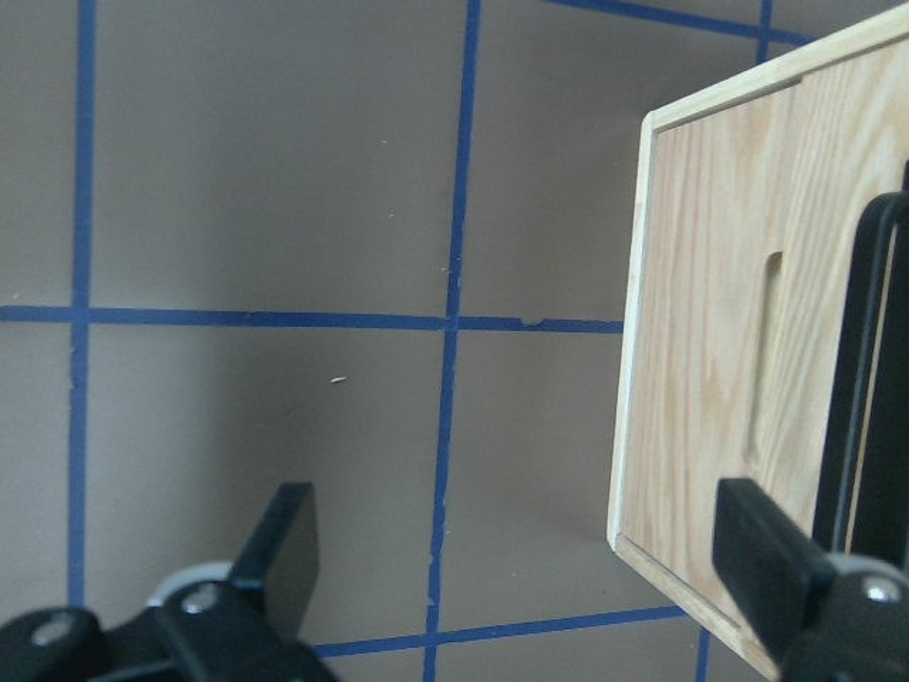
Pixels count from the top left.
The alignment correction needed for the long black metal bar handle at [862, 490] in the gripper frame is 15 centimeters right and 4 centimeters down.
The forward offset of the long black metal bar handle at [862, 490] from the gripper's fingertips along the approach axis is 10 centimeters.
